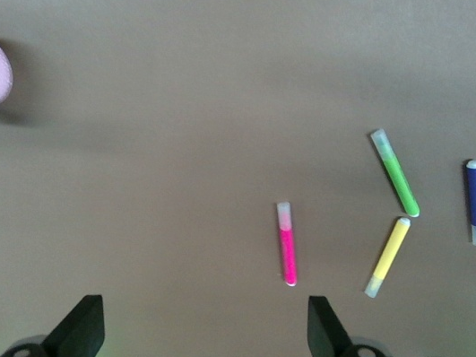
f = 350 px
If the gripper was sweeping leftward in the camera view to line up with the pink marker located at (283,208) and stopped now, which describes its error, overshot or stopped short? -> overshot
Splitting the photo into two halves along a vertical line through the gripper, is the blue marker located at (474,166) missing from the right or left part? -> left
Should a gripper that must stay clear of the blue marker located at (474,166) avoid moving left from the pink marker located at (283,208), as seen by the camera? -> no
